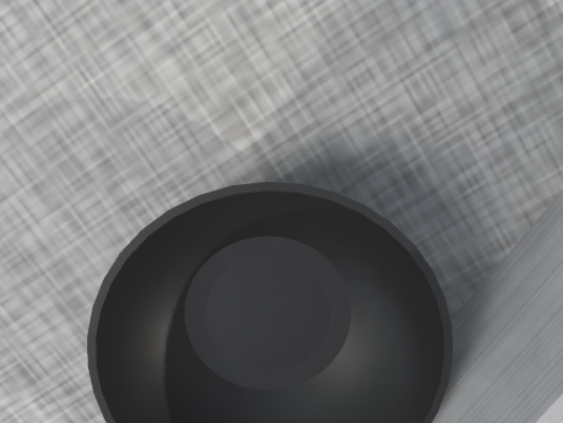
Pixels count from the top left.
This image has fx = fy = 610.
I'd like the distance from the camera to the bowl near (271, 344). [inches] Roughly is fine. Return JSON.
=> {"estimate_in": 10}
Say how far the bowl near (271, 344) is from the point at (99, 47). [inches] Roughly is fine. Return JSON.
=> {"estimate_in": 5}
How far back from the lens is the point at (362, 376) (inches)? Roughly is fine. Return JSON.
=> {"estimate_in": 10}
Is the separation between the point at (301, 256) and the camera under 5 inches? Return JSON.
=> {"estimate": false}
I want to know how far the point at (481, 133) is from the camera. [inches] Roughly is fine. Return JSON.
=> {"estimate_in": 9}
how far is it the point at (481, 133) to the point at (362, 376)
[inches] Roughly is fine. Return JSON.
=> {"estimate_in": 4}
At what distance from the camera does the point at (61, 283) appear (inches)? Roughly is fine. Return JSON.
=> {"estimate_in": 10}
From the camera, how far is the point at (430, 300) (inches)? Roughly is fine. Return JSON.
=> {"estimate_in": 9}
